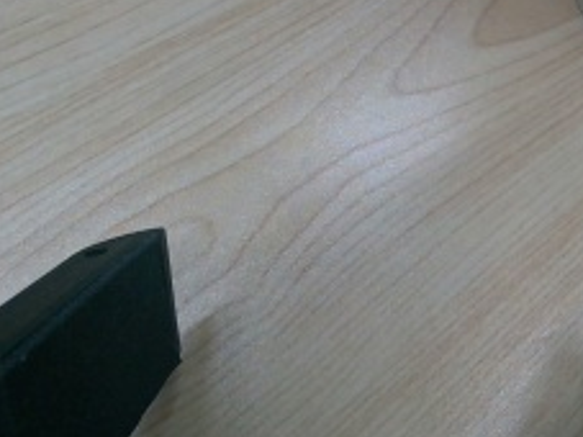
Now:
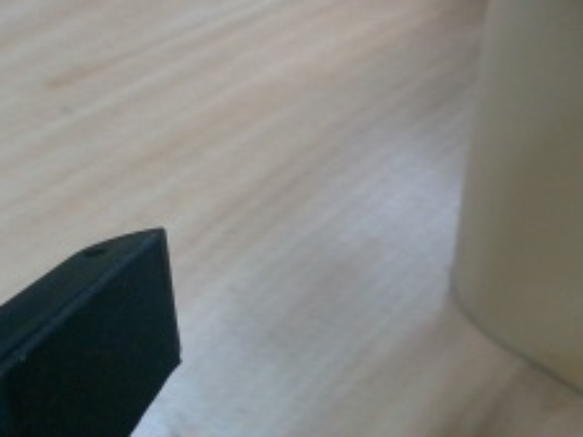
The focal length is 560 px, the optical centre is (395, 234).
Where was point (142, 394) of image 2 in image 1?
on the gripper
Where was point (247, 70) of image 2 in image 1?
out of view
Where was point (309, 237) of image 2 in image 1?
out of view
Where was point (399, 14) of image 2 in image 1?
out of view
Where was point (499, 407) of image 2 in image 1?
out of view
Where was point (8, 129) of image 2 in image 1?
out of view
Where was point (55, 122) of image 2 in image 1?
out of view
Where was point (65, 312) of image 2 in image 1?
on the gripper
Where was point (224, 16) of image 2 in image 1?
out of view
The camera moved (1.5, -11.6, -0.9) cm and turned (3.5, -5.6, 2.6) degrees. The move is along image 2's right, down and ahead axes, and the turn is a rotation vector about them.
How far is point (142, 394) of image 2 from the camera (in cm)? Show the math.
Match in image 1: it moves with the camera, so can't triangulate
Depth by eye ~ 7.6 cm
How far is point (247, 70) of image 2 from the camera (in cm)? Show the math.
Match in image 1: out of view, so can't triangulate
Depth by eye ~ 23.8 cm
